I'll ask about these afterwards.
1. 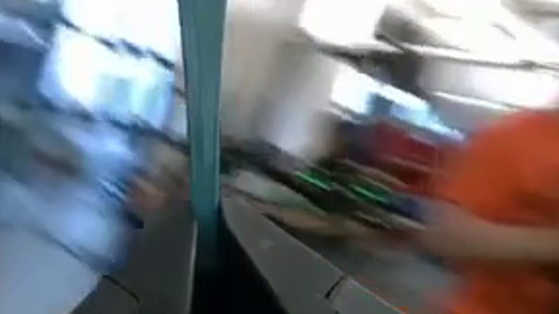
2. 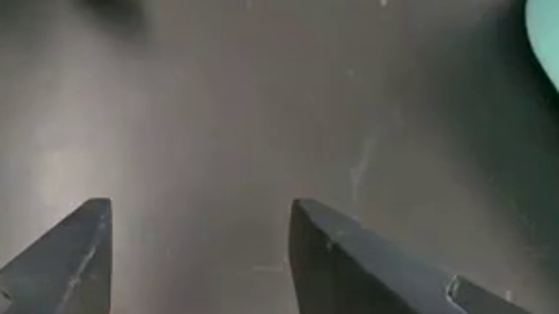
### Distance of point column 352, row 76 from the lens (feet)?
1.0 feet

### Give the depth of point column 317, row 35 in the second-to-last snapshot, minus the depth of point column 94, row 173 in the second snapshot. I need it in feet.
14.9 feet

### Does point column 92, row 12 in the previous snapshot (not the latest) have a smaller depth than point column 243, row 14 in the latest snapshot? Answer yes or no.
No

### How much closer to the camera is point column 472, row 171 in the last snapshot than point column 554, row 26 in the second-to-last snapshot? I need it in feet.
14.3 feet

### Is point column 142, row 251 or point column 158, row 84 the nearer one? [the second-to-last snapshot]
Point column 142, row 251

